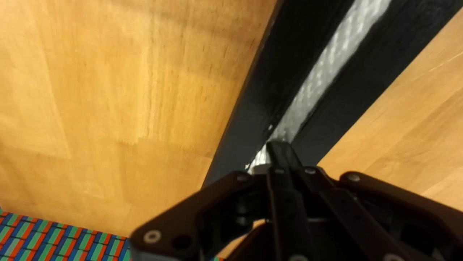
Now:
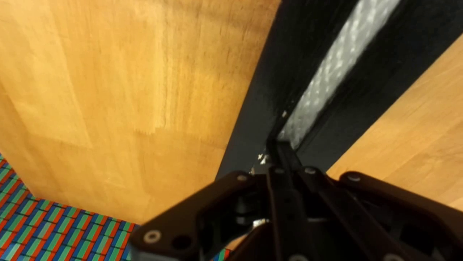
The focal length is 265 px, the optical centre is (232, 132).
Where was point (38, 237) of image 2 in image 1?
[5, 255]
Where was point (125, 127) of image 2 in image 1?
[107, 138]
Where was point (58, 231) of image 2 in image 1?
[27, 247]
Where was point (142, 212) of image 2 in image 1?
[121, 222]
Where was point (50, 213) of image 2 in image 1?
[18, 228]
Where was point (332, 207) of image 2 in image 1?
on the gripper
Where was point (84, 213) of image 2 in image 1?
[56, 227]
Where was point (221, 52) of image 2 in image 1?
[204, 67]
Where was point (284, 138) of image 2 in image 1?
moved
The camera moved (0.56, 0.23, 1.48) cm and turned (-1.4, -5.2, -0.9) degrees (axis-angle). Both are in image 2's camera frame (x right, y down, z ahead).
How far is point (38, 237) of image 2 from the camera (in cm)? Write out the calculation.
In image 1: (5, 255)
Lens distortion: small
Corrected for the turn = (5, 255) rotated by (1.4, 5.2, 0.9) degrees = (44, 236)
Parallax in x = 44 - 38 = 6 px, too small to triangulate
Depth by eye ≈ 69.8 cm
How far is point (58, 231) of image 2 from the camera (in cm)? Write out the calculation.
In image 1: (27, 247)
Lens distortion: small
Corrected for the turn = (27, 247) rotated by (1.4, 5.2, 0.9) degrees = (63, 230)
Parallax in x = 63 - 58 = 5 px, too small to triangulate
Depth by eye ≈ 71.4 cm
